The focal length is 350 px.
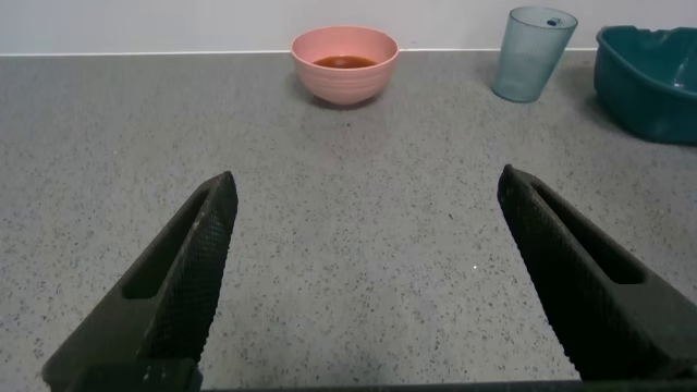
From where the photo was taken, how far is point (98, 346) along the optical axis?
6.4cm

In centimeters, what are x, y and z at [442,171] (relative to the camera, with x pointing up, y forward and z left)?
(2.7, 40.4, -11.6)

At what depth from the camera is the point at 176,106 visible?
0.499m

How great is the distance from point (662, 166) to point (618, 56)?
0.144 m

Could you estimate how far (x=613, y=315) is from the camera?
0.071 metres

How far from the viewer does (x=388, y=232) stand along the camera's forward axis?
0.339 metres

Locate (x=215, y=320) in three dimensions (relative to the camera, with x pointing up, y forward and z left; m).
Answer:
(-0.099, 0.274, 0.099)

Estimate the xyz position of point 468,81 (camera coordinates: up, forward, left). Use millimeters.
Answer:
(180, 557, -202)

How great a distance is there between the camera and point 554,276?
0.296ft

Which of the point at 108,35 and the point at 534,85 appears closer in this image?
the point at 534,85

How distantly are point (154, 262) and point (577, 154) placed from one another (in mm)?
485

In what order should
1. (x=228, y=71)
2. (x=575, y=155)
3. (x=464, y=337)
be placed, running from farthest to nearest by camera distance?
(x=228, y=71), (x=575, y=155), (x=464, y=337)

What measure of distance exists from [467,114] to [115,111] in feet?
1.609

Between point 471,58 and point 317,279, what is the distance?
1.670 feet

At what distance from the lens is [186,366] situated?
0.198 feet

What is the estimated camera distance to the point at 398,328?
0.272 m

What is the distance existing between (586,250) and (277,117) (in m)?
0.437

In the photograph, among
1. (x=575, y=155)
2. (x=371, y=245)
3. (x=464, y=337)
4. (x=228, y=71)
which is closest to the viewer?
(x=464, y=337)

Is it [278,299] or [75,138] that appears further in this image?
[75,138]

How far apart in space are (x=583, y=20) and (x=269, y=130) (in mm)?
572

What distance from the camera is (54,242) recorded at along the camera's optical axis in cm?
32.6

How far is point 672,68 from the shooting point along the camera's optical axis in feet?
1.709

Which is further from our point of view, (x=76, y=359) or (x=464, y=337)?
(x=464, y=337)
